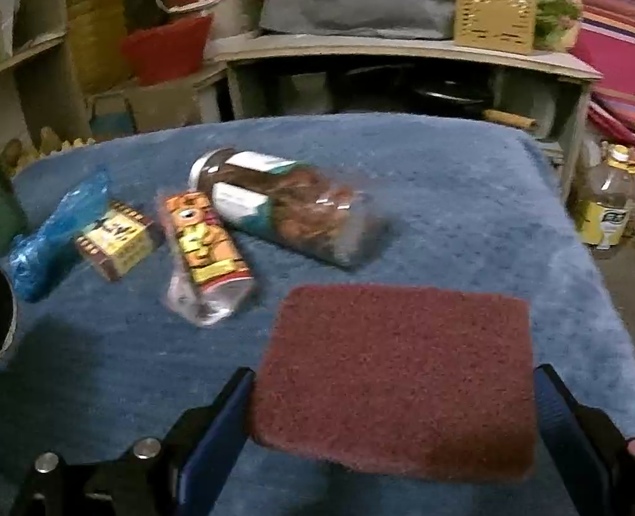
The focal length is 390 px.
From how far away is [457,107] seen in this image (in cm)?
69.0

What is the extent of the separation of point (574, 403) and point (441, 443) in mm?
36

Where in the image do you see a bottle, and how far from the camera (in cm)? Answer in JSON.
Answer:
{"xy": [611, 206], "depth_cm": 80.9}

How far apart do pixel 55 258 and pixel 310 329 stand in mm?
291

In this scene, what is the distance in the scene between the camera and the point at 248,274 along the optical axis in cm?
22.8

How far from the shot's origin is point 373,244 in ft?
0.863

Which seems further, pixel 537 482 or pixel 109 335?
pixel 109 335

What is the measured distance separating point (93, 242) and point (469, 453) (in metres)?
0.299

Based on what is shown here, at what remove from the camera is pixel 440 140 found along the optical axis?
36.3 centimetres

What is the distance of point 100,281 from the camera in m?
0.274

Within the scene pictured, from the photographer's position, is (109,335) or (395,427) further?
(109,335)

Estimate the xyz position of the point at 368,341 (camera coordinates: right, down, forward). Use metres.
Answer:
(0.015, 0.025, 0.115)

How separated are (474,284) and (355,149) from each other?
0.199m

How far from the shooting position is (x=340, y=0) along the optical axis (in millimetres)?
696

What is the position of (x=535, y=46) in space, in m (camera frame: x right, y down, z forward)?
(0.441, -0.459, 0.650)

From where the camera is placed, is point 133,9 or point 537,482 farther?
point 133,9

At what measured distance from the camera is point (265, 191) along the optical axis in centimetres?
25.4

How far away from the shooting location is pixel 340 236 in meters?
0.232
